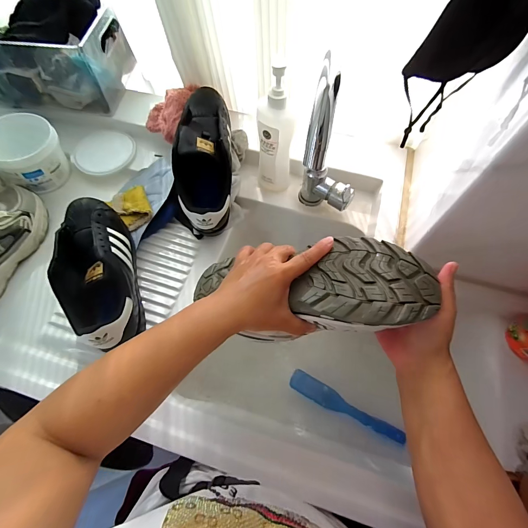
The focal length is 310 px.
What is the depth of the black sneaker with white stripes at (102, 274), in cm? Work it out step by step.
Edge pixels: (82, 197), (104, 351)
Real size across the line of sight ≈ 24.2 cm
Size in pixels = √((104 - 82)² + (351 - 197)²) = 156 px
Depth = focal length · real size / size in pixels = 310 · 24.2 / 156 = 48.1 cm
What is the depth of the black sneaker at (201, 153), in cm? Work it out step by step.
Edge pixels: (199, 87), (204, 236)
Real size across the line of sight ≈ 25.8 cm
Size in pixels = √((204 - 199)² + (236 - 87)²) = 149 px
Depth = focal length · real size / size in pixels = 310 · 25.8 / 149 = 53.7 cm
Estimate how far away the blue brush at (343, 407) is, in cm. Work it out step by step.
Edge pixels: (291, 376), (405, 444)
Real size across the line of sight ≈ 23.7 cm
Size in pixels = √((405 - 291)² + (444 - 376)²) = 133 px
Depth = focal length · real size / size in pixels = 310 · 23.7 / 133 = 55.2 cm
